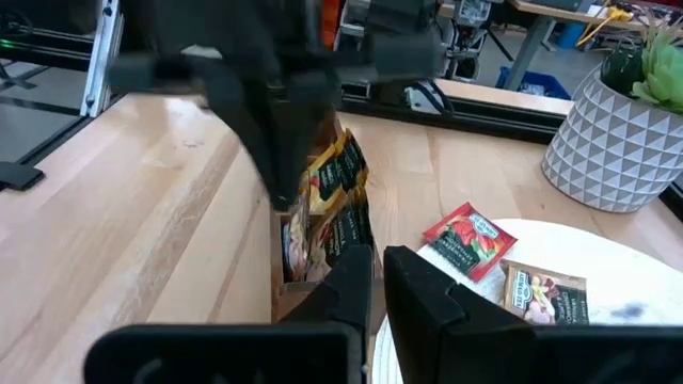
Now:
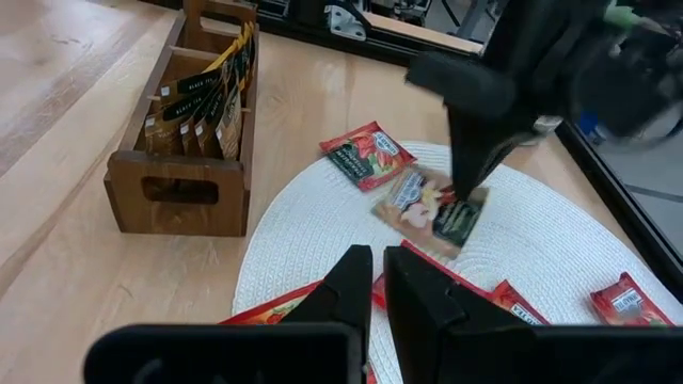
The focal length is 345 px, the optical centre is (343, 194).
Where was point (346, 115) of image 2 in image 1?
[438, 195]
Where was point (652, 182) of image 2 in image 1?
out of view
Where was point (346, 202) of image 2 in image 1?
hidden
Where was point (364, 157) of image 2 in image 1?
[467, 243]
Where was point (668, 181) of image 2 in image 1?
out of view
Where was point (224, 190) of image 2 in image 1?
hidden
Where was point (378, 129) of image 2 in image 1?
[472, 211]
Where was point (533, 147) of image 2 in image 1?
[633, 214]
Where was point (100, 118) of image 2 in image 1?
[231, 218]
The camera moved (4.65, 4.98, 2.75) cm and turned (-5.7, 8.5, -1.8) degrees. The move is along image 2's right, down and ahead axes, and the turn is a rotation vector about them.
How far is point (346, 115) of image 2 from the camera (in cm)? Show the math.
Same point in image 1: (438, 195)
Lens distortion: small
Without the rotation = (438, 195) rotated by (5.7, -8.5, 1.8) degrees = (385, 163)
Parallax in y = 163 - 115 = 48 px
Pixels from centre = 163 - 194 = -31 px
Depth = (focal length × move down - pixels from centre × move ahead) / parallax = (345 × 4.98 - (-31) × 2.75) / 48 = (1718.1 - (-85.25)) / 48 = 1803.35 / 48 = 37.6 cm
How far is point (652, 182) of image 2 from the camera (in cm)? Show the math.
Same point in image 1: out of view, so can't triangulate
Estimated depth ≈ 221.1 cm
